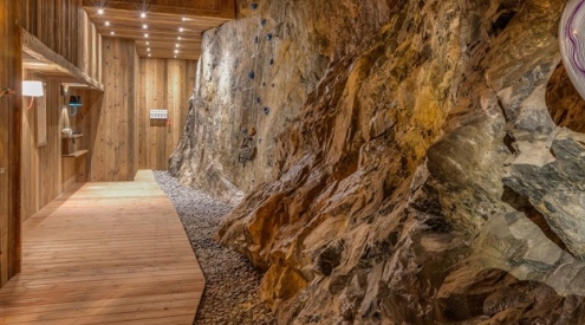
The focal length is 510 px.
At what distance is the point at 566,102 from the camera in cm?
190

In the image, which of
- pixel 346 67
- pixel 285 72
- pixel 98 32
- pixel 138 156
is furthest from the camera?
pixel 138 156

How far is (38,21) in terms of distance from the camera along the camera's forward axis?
5.32 metres

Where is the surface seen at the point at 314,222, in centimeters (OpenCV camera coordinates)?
(20, 53, 443)

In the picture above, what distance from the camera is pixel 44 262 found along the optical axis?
521cm

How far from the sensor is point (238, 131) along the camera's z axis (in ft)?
32.2

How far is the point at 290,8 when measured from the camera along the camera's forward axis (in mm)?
7619

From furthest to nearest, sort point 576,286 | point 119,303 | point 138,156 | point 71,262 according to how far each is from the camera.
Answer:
point 138,156, point 71,262, point 119,303, point 576,286

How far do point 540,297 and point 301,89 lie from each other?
595 centimetres

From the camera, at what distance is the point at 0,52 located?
413cm

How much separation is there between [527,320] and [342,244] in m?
1.83

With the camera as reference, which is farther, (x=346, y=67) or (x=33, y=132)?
(x=33, y=132)

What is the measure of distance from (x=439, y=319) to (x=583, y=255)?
0.63 m

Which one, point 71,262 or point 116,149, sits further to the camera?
point 116,149

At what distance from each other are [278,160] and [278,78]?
156cm

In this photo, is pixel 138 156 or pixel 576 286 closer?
pixel 576 286

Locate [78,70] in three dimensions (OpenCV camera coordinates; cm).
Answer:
(-304, -129, 757)

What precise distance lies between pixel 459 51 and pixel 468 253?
1611mm

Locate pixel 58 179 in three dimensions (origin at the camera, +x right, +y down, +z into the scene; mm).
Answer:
(-4338, 337, 9746)

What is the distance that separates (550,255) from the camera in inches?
77.8

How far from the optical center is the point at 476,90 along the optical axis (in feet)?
8.04

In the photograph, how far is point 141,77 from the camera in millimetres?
14607

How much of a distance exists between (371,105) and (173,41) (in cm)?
845
